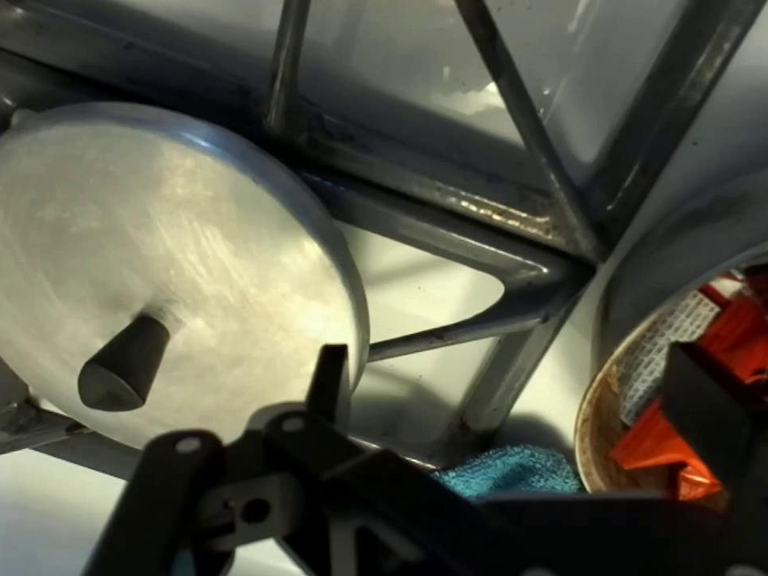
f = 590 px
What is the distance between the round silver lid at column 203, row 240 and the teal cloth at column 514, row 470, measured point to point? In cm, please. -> 16.5 centimetres
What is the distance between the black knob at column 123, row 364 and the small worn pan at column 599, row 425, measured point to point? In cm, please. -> 16.0 centimetres
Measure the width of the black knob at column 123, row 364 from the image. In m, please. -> 0.019 metres
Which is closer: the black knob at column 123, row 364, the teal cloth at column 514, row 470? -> The black knob
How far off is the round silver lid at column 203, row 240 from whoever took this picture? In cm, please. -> 19.5 centimetres
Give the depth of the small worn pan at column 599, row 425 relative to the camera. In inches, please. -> 7.9 inches
